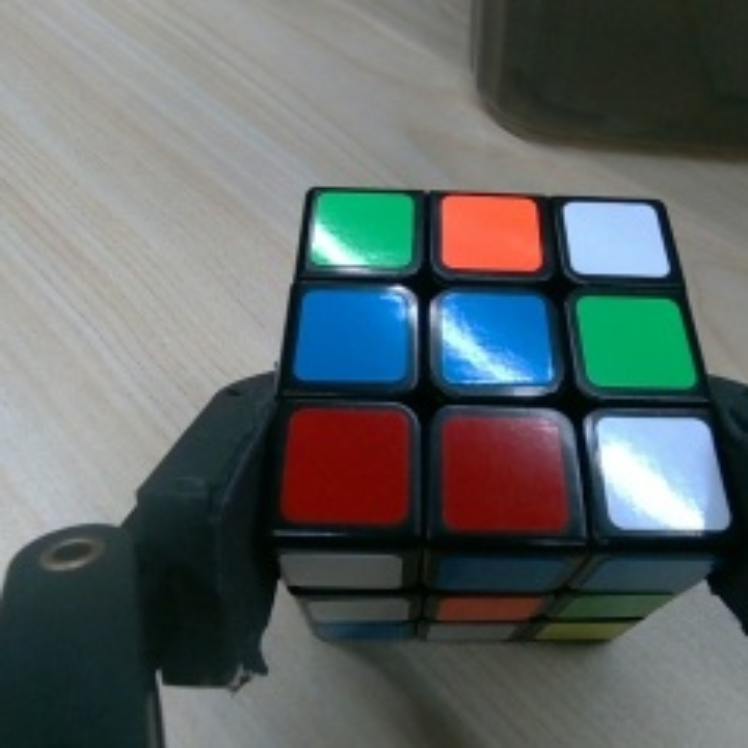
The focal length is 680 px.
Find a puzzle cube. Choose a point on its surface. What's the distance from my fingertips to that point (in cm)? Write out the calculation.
Where the fingertips would meet: at (476, 413), depth: about 11.2 cm
Puzzle cube: at (500, 512), depth: about 7.4 cm
Ahead = object depth - fingertip depth = 7.4 - 11.2 = -3.8 cm
Right of the fingertips: about 0.0 cm
Down from the fingertips: about 0.9 cm
Total distance = sqrt(ahead^2 + right^2 + down^2) = sqrt((-3.8)^2 + 0.0^2 + 0.9^2) = 3.9 cm
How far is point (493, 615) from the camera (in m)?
0.094
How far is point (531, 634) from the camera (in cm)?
11.8
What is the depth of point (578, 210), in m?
0.099
